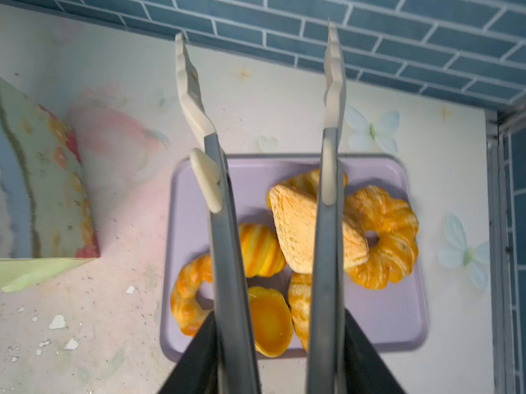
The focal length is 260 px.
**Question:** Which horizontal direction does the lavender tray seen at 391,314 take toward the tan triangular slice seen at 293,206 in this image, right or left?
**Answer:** left

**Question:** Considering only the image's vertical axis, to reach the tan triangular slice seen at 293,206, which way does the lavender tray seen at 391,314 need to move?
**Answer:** up

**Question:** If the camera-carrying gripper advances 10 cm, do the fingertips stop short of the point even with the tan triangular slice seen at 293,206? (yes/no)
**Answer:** Yes.

